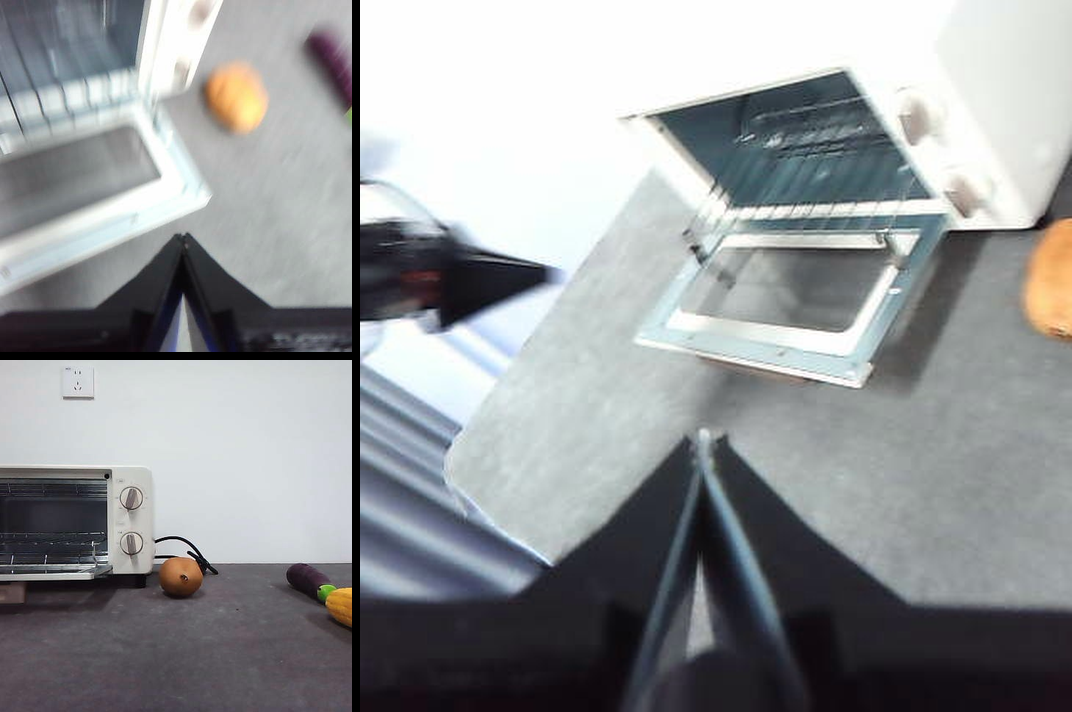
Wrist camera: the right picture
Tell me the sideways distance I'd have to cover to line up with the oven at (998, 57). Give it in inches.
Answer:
7.4 inches right.
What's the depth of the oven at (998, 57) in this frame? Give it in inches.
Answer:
Approx. 19.4 inches.
